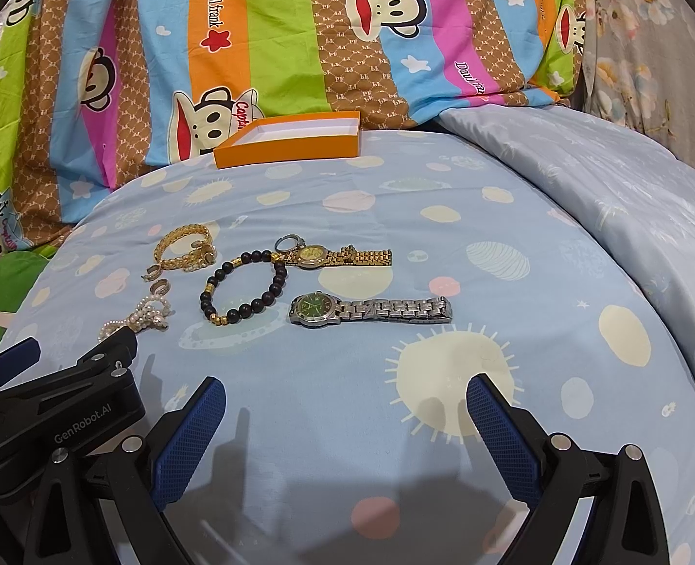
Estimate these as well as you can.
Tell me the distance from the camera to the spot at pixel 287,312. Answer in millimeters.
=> 177 mm
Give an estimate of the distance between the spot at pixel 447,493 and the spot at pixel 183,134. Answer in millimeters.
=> 672 mm
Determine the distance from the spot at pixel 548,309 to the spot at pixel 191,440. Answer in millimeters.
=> 200 mm
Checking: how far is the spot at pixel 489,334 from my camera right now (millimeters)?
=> 153 mm
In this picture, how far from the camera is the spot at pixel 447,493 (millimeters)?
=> 96 mm
